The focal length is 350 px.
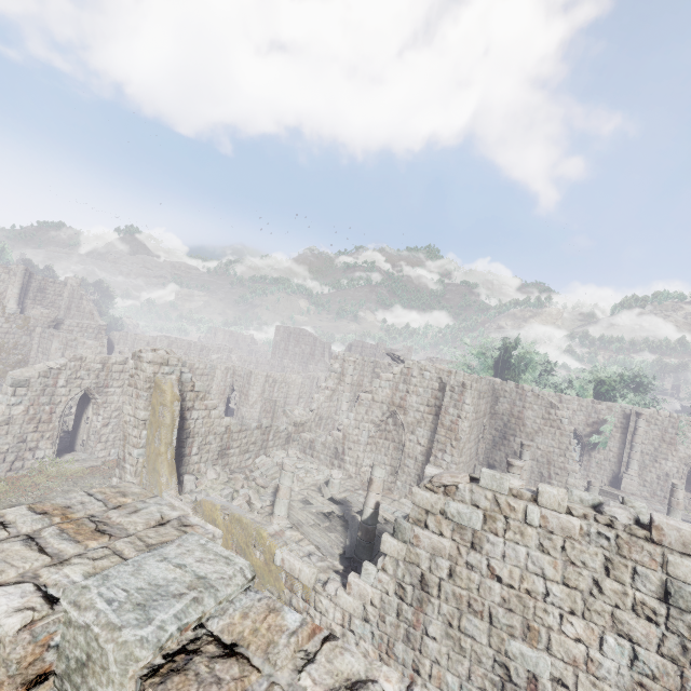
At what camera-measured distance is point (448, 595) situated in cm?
713

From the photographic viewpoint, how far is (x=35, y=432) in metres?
17.9

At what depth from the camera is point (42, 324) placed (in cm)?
3319

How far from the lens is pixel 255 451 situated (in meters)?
19.0

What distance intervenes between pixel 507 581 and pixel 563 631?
104 cm

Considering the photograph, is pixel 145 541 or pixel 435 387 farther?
pixel 435 387

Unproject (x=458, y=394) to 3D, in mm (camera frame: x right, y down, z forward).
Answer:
(5455, 2375, 16703)

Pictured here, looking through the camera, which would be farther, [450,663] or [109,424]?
[109,424]

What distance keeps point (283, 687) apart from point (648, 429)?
119 ft

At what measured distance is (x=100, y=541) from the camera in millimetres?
2363

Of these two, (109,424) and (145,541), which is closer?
(145,541)

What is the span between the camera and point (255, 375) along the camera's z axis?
1190 inches

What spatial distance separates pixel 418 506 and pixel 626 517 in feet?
12.3

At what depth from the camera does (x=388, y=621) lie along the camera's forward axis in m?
7.70

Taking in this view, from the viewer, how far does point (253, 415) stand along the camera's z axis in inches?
1204

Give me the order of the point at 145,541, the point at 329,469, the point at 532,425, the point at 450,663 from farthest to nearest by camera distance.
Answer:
the point at 532,425 > the point at 329,469 > the point at 450,663 > the point at 145,541

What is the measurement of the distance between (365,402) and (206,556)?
17451mm

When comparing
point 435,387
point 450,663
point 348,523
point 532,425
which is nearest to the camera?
point 450,663

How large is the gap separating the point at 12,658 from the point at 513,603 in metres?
7.64

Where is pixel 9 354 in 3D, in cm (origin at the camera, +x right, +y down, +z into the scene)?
(-3080, 84, 3164)

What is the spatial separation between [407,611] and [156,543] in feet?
23.7

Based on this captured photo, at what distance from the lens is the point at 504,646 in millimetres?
6543

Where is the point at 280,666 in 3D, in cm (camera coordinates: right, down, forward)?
(-32, 155, 167)
